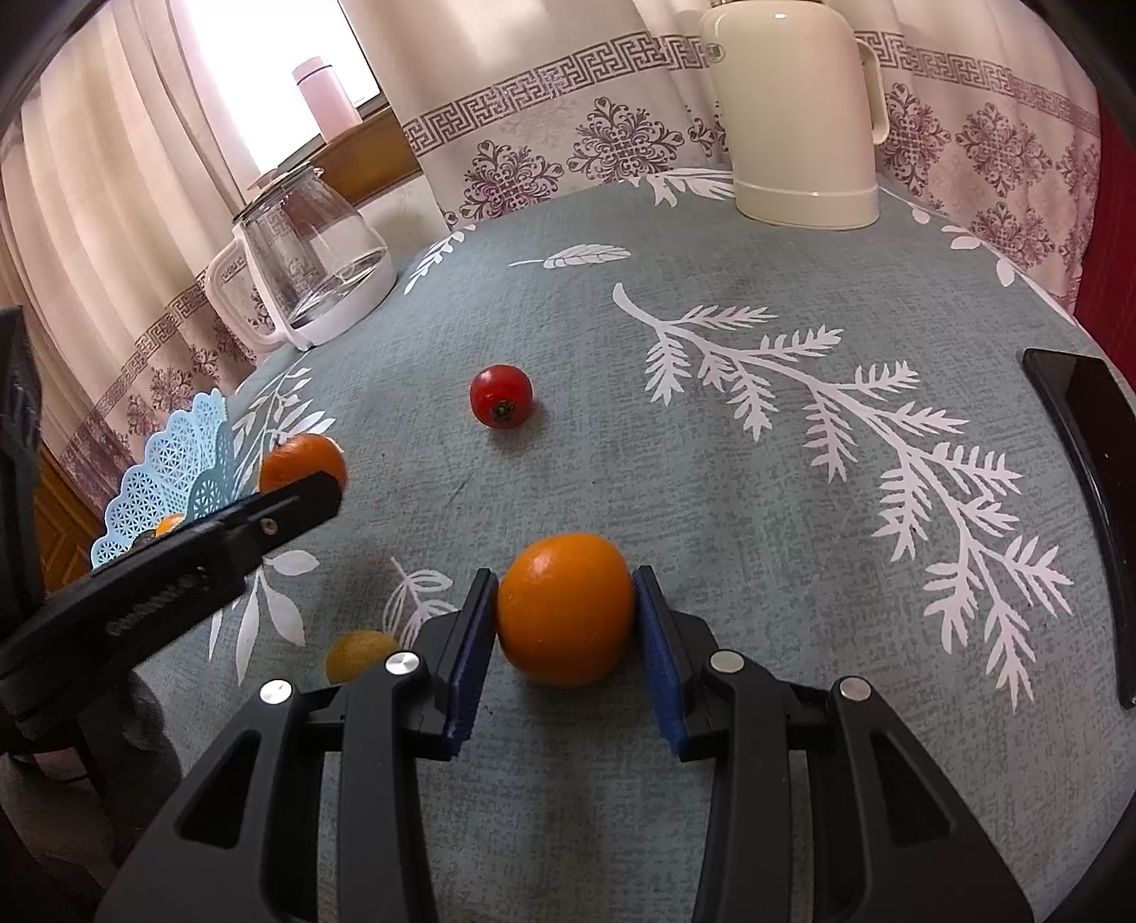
(1) Width of the tomato please. I need it in mm. A rough figure will do.
Solution: Something like 29 millimetres.
(2) If I'm looking through this camera, how far away is the tomato (mm)? A rough figure will do.
Solution: 187 millimetres from the camera.
